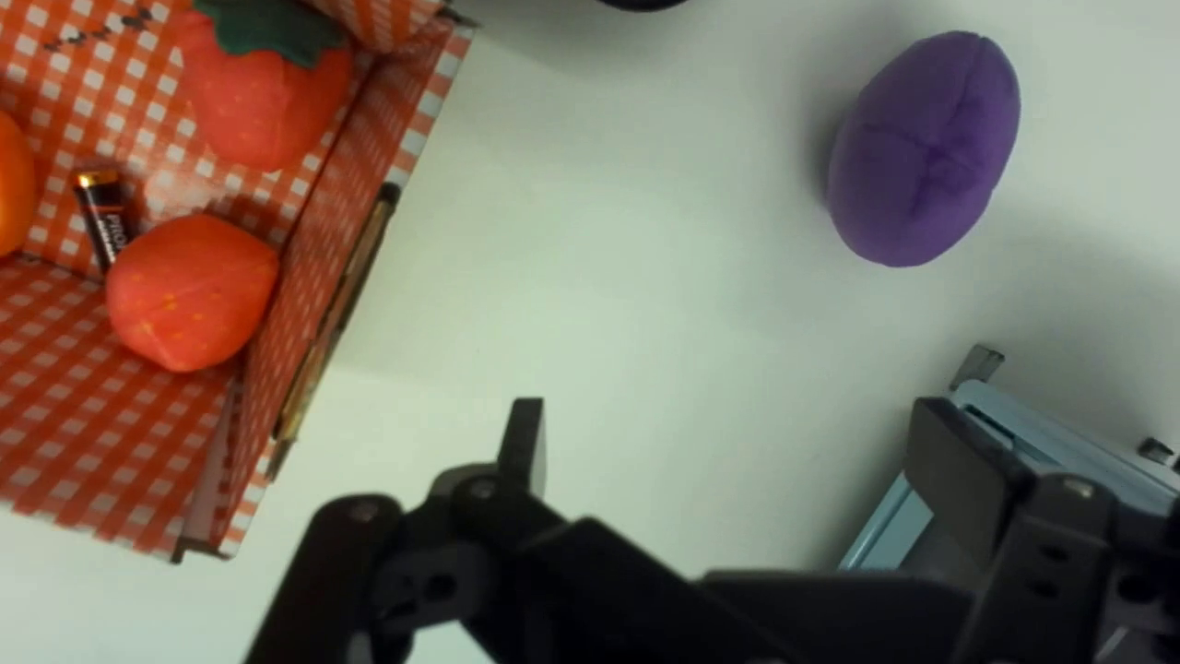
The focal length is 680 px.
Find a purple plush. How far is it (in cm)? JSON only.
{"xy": [926, 152], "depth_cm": 23.6}
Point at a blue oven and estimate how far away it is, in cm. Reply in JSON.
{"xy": [894, 529], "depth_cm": 33.6}
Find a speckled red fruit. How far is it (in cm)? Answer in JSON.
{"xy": [192, 293], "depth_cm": 22.0}
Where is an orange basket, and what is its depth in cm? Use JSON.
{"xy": [83, 414], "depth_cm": 21.7}
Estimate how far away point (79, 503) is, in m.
0.20
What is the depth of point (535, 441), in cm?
13.4
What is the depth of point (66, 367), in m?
0.23
